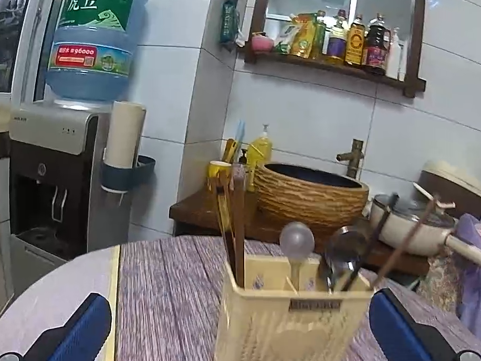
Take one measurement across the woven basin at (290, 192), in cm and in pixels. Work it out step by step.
Physical span: about 33.5 cm
Edges: (255, 184), (362, 208)
Span in pixels = sqrt((362 - 255)^2 + (208 - 184)^2) = 110 px
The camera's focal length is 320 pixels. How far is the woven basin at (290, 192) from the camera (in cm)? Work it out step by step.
Distance = focal length * physical span / span in pixels = 320 * 33.5 / 110 = 97.5 cm
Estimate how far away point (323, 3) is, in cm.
111.0
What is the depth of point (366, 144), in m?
1.207
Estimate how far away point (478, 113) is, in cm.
106.3
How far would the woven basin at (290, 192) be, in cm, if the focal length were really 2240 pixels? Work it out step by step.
Distance = focal length * physical span / span in pixels = 2240 * 33.5 / 110 = 682.2 cm
